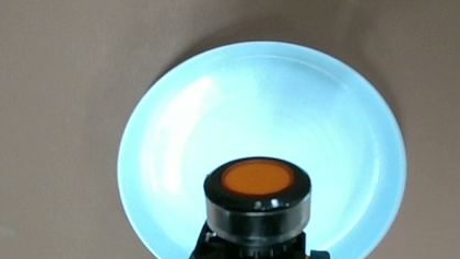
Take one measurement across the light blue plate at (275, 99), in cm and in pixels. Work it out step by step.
True span ≈ 18.3 cm
Opposite edges: (120, 153), (406, 161)
Span in pixels = √((406 − 120)² + (161 − 153)²) = 286 px
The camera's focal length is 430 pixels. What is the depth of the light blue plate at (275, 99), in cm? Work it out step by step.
Depth = focal length × true span / span in pixels = 430 × 18.3 / 286 = 27.5 cm
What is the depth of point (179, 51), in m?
0.260
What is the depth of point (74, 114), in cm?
27.1
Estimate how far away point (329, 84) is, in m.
0.263
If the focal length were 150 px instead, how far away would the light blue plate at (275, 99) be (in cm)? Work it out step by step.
Depth = focal length × true span / span in pixels = 150 × 18.3 / 286 = 9.6 cm
